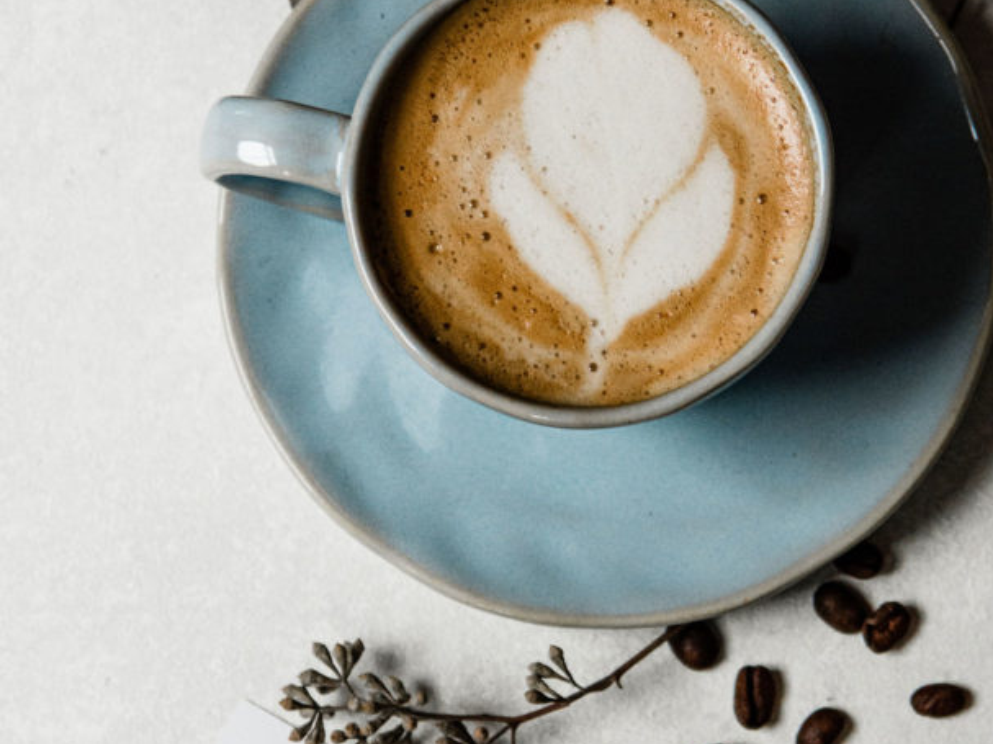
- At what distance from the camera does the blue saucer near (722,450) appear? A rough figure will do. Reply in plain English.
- Roughly 42cm from the viewpoint.
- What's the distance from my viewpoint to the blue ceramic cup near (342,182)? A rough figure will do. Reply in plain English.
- Estimated at 39cm.
